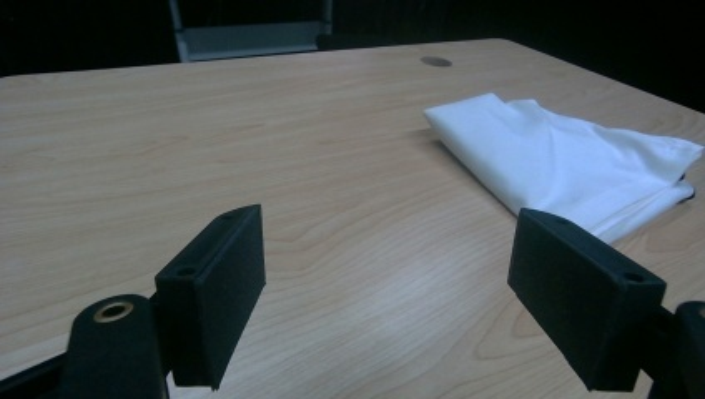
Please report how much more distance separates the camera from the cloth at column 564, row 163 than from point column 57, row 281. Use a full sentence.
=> The distance from the camera to the cloth at column 564, row 163 exceeds that to point column 57, row 281 by 4.1 in.
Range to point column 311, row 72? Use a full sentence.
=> In camera coordinates, point column 311, row 72 has a depth of 19.0 in.
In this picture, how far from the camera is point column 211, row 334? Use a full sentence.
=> In camera coordinates, point column 211, row 334 has a depth of 2.7 in.
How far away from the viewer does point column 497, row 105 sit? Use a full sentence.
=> The distance from the camera to point column 497, row 105 is 14.0 in.
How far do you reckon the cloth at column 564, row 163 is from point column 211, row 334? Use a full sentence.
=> Going straight from the cloth at column 564, row 163 to point column 211, row 334 covers 12.4 in.
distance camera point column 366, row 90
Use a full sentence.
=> From the lens, point column 366, row 90 is about 17.6 in away.
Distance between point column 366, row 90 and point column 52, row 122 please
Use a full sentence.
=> The 3D distance between point column 366, row 90 and point column 52, row 122 comes to 12.7 in.
